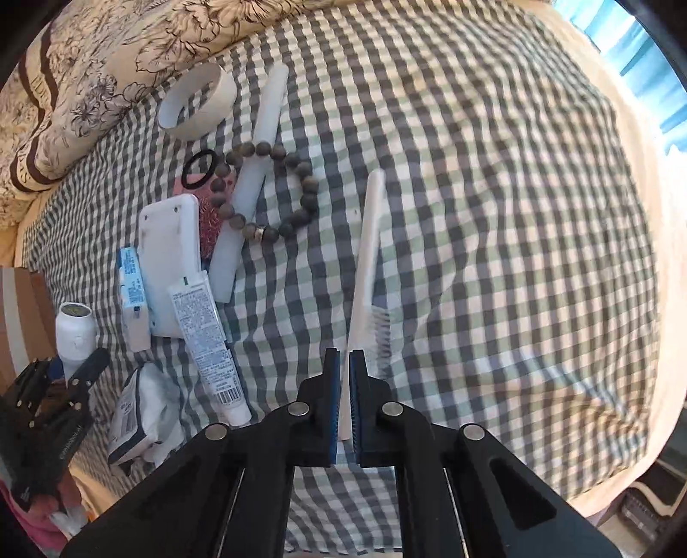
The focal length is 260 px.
How far is pixel column 407, row 71 from where the picture was taken? Use centimeters. A rough figure will do. Don't use digits.
=> Sixteen centimetres.
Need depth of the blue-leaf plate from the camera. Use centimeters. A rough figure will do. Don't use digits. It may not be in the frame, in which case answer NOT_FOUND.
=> NOT_FOUND
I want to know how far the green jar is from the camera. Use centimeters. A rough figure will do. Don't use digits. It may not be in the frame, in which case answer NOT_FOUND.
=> NOT_FOUND
Report the depth value at pixel column 387, row 369. Use centimeters. A rough figure will do. Don't use digits.
=> Sixteen centimetres.
What's the distance from my viewpoint to the long white comb? Use centimeters. A rough figure will do. Don't use digits. It may not be in the frame, in which case answer NOT_FOUND.
=> Sixteen centimetres.
